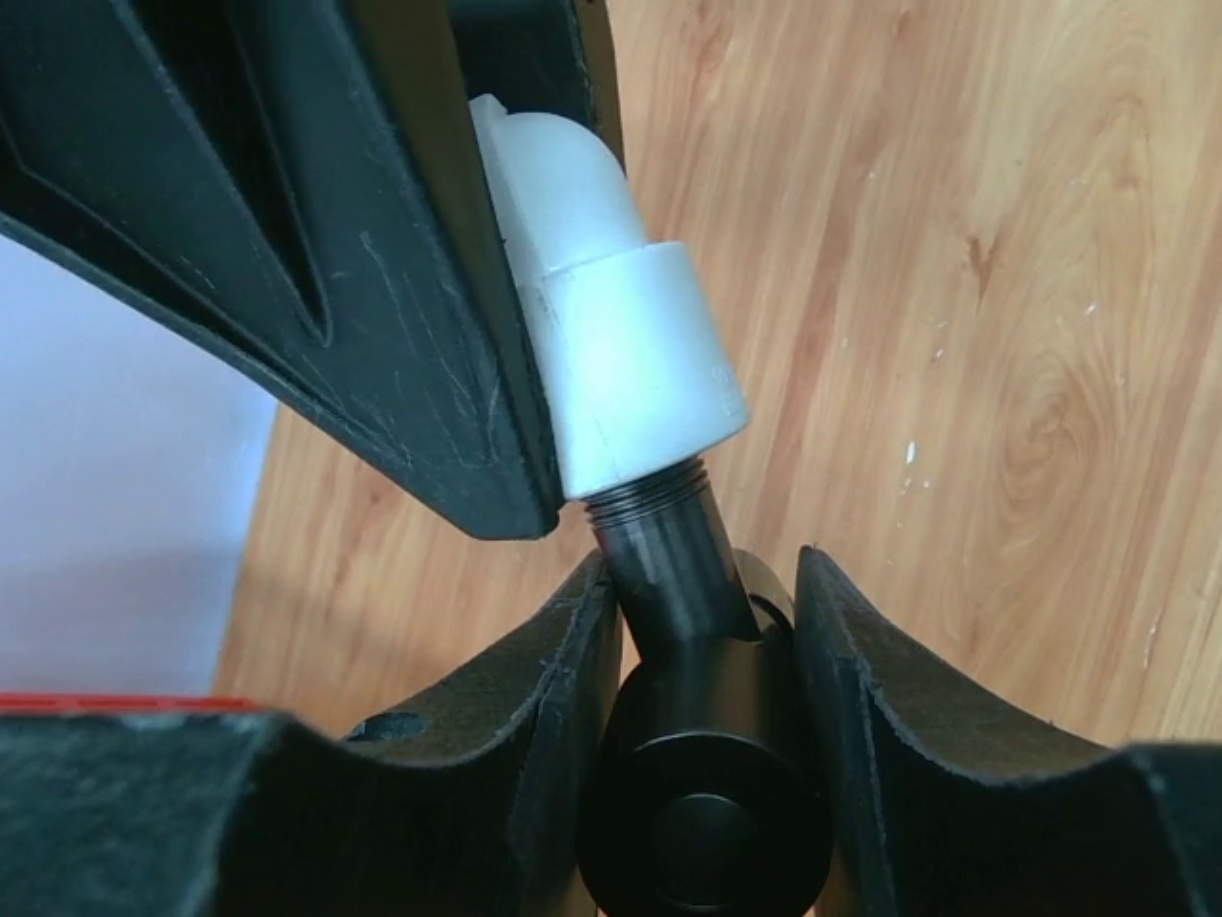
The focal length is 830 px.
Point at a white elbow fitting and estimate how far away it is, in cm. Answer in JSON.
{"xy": [646, 400], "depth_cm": 10.6}
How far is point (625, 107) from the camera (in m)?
0.422
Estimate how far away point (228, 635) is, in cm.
60.4
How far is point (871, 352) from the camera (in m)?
0.322
